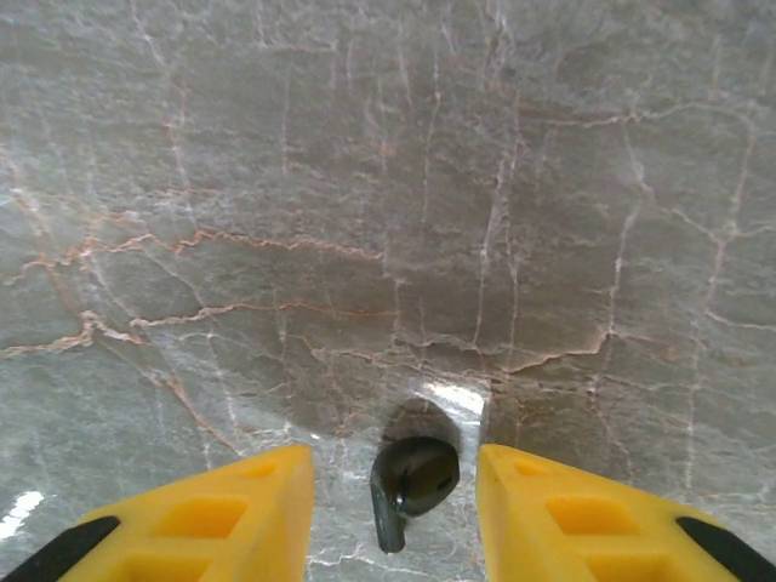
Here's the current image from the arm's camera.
The camera sees the black earbud at a depth of four inches.
